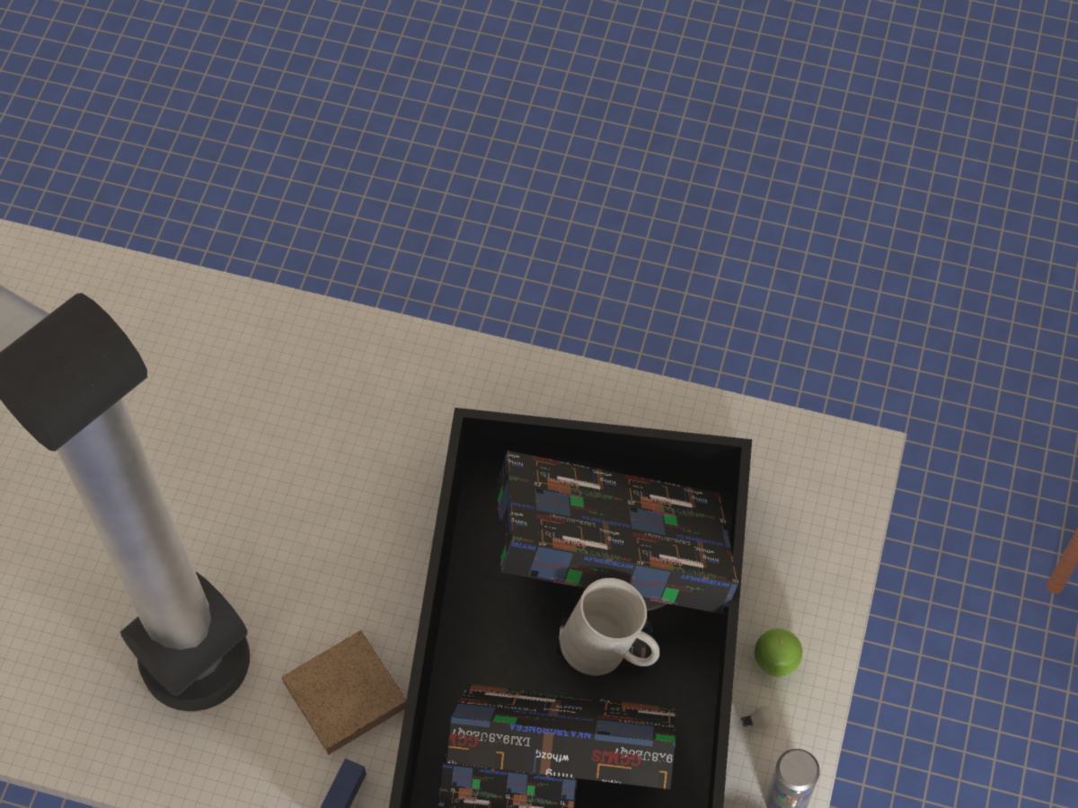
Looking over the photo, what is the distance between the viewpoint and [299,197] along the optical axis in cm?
366.1

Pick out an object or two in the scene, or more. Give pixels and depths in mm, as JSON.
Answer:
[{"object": "mug", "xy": [610, 619], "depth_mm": 2494}, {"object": "box", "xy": [614, 531], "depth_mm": 2465}]

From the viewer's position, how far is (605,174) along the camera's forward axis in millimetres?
3687

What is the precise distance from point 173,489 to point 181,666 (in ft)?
1.111

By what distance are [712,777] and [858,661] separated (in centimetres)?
28.3

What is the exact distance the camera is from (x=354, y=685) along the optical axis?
2507 mm

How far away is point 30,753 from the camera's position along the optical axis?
8.161 feet

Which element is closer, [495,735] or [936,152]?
[495,735]

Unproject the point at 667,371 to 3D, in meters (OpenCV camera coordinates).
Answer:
(0.230, -0.059, 3.475)

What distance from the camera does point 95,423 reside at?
6.367 ft

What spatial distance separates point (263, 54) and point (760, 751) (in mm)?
1947

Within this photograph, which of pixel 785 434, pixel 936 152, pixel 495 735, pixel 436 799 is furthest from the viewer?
pixel 936 152

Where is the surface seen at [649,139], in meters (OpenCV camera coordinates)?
(0.214, -0.510, 3.727)

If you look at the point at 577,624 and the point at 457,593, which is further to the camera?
the point at 457,593

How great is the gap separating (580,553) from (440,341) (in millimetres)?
509

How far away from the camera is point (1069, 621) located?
127.47 inches

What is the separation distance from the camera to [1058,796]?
3091 mm

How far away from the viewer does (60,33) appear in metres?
3.856
